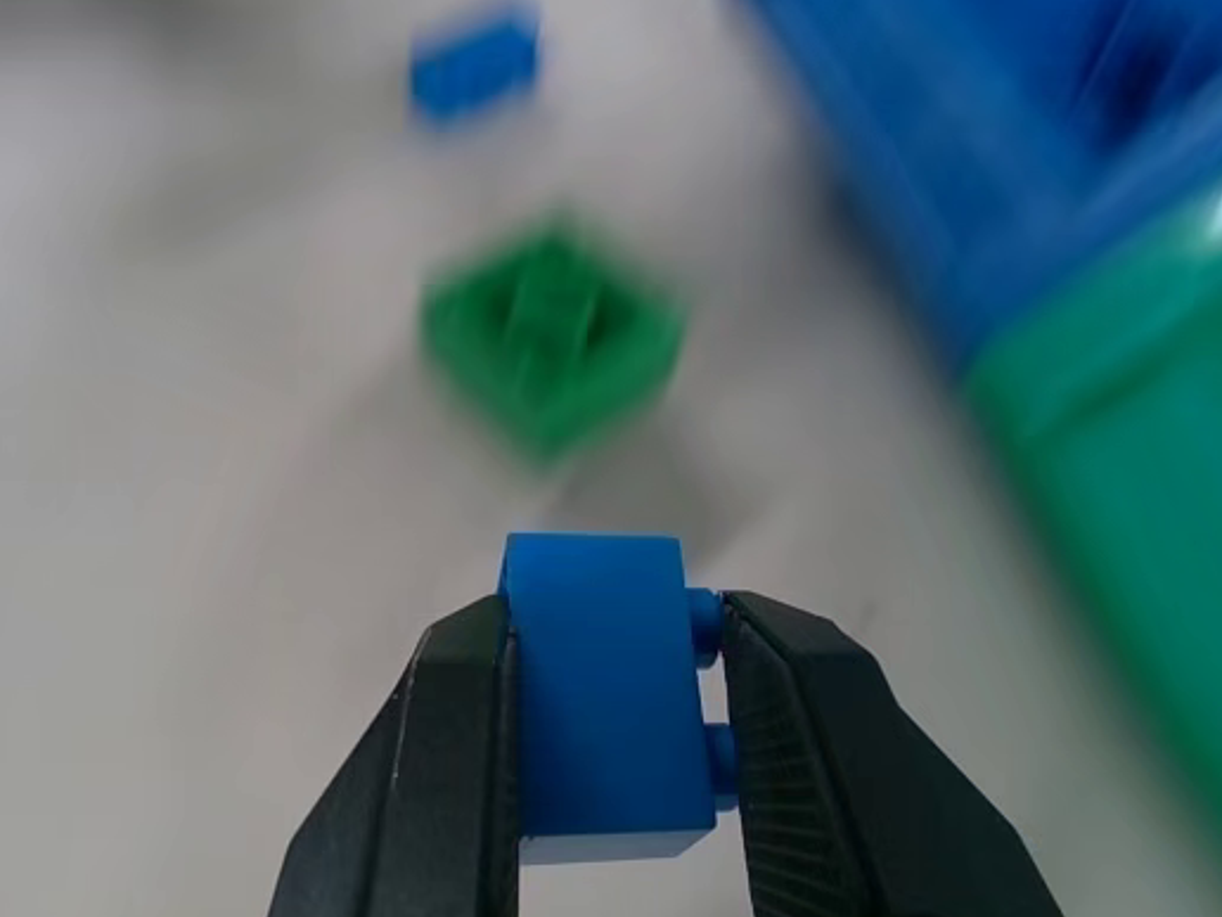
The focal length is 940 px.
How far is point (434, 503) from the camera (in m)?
0.17
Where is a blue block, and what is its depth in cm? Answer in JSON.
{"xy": [474, 62], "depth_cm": 20.8}
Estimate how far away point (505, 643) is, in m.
0.09
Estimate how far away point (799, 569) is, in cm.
16.1
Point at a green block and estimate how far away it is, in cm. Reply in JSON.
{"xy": [548, 330], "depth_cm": 15.5}
